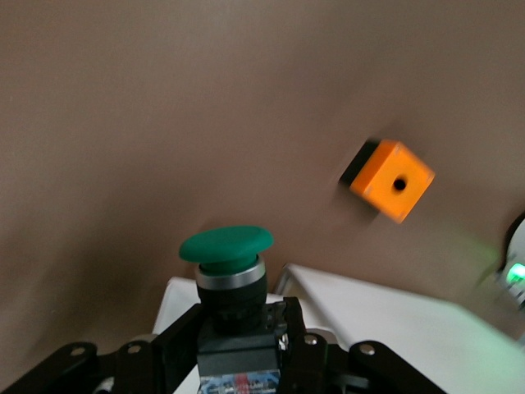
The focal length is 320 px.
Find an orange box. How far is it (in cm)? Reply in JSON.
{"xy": [393, 180], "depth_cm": 38.9}
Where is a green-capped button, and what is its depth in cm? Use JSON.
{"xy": [227, 247], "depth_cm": 12.4}
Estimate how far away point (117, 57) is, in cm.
32.8
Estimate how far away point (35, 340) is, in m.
0.392
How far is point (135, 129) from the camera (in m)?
0.353
